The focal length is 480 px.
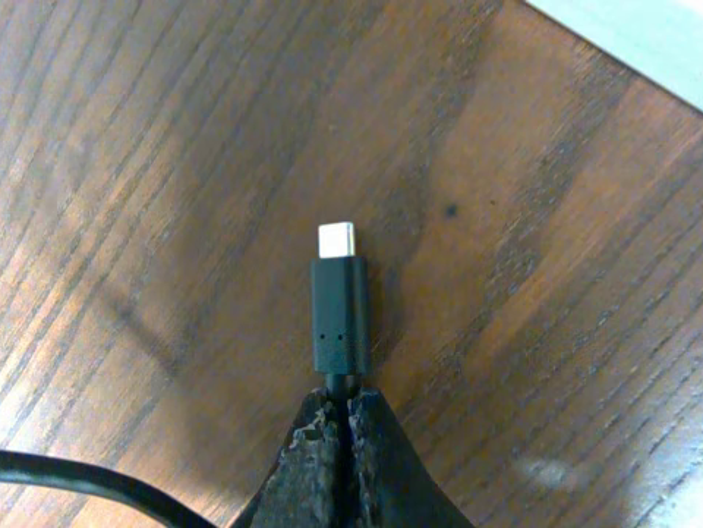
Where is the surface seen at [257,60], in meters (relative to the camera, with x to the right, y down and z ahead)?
(-0.021, -0.045, 0.103)

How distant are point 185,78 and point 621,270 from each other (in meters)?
0.100

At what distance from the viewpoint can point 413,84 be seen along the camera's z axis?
95mm

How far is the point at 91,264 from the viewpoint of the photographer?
0.382ft

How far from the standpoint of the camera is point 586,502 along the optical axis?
9.0 centimetres

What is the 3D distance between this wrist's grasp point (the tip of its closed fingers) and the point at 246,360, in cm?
2.6

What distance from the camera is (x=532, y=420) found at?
92mm

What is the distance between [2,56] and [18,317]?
2.74 inches

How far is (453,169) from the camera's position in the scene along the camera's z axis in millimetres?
94

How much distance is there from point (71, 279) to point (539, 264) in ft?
0.362

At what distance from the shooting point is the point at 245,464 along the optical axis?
10.7cm

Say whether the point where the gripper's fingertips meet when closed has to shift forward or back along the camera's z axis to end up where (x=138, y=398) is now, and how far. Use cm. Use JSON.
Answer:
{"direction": "forward", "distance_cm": 1.9}

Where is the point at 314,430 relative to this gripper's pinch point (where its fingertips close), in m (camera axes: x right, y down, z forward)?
(-0.002, -0.007, -0.016)

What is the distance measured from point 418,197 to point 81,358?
0.305ft

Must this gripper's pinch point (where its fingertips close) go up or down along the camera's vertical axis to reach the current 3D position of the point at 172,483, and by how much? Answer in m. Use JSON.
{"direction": "down", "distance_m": 0.018}

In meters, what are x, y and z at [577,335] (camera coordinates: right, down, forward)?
(0.042, 0.013, 0.089)

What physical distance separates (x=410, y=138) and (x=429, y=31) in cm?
2.1

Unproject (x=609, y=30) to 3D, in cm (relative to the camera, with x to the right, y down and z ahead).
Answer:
(4.6, -4.1, 8.5)

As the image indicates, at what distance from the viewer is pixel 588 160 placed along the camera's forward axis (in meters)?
0.088

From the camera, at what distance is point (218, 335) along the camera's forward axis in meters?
0.108

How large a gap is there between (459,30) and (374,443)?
0.253ft

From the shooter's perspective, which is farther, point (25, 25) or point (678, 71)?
point (25, 25)

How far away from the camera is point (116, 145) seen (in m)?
0.113

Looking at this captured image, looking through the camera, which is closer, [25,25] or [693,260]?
[693,260]
